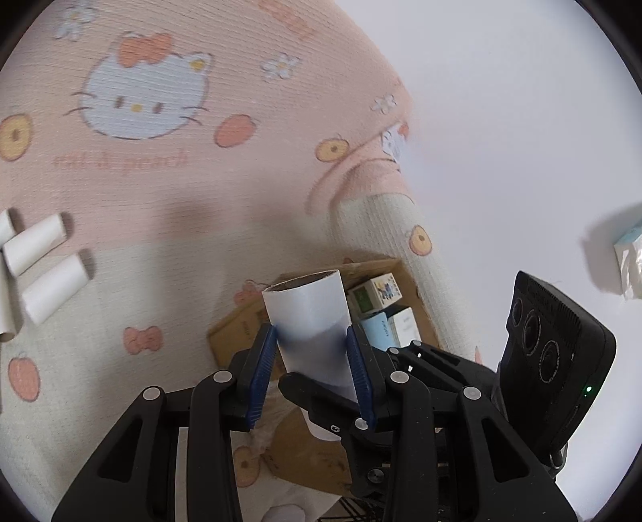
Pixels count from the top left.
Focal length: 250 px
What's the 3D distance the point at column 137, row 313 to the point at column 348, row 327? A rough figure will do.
29 cm
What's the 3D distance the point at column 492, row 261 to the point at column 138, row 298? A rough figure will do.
65 cm
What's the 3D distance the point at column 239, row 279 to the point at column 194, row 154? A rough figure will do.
22 cm
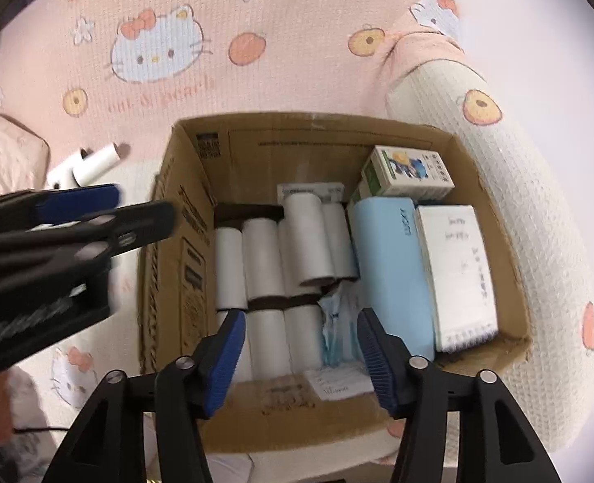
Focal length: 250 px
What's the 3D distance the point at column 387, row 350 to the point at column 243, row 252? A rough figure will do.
24 cm
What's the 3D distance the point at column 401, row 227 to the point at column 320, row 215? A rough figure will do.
10 cm
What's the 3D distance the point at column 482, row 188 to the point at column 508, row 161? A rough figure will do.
4 cm
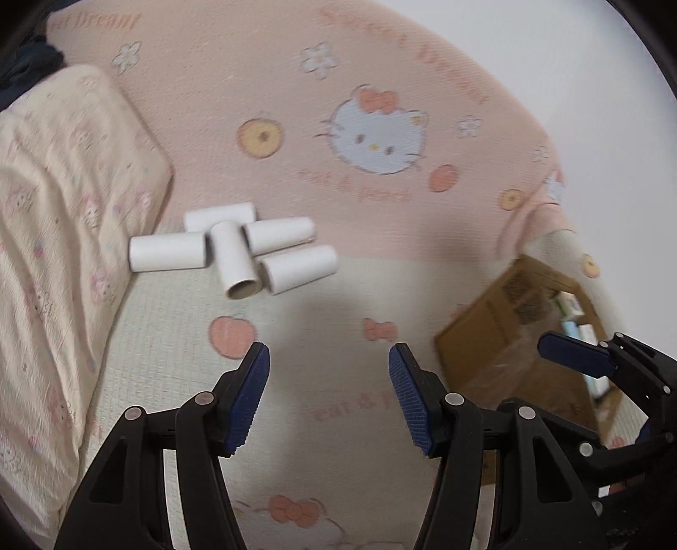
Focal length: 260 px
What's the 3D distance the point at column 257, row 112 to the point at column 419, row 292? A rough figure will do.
39 cm
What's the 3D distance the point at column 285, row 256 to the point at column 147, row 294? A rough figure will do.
18 cm
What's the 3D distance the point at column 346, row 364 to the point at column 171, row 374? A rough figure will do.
20 cm
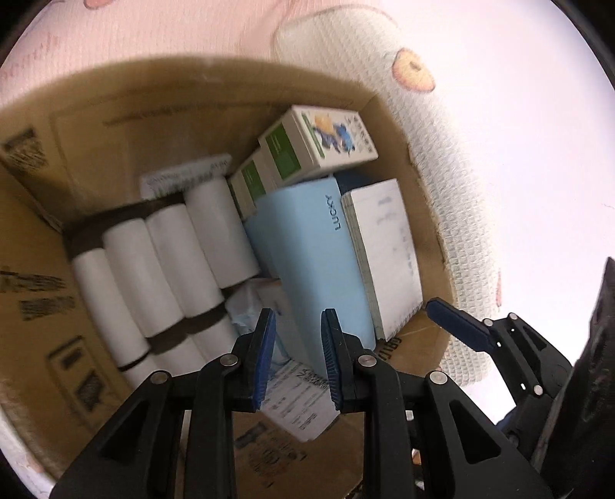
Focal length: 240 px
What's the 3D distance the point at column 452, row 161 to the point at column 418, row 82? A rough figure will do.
9 cm
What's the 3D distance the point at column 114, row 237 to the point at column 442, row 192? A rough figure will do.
29 cm
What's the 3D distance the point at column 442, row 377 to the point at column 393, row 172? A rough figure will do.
18 cm
